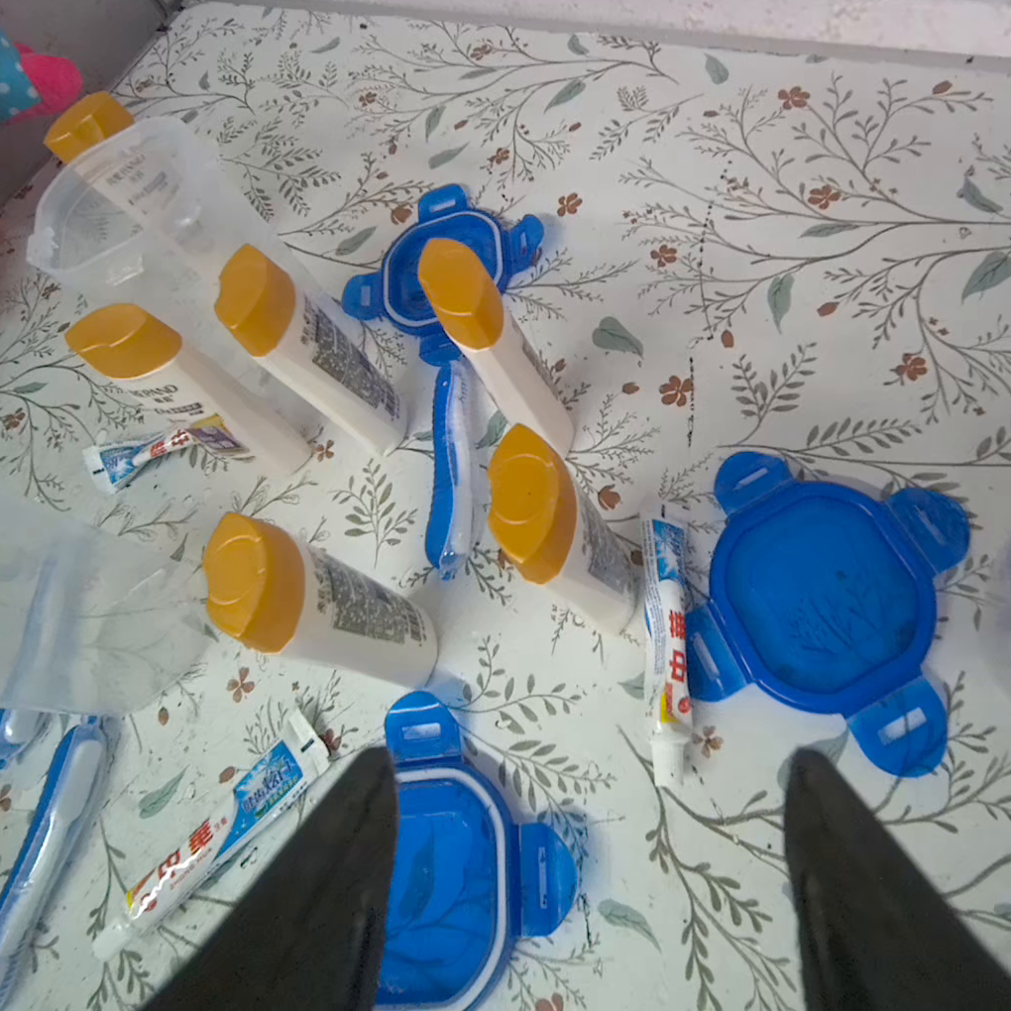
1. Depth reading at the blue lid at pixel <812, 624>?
27.0 cm
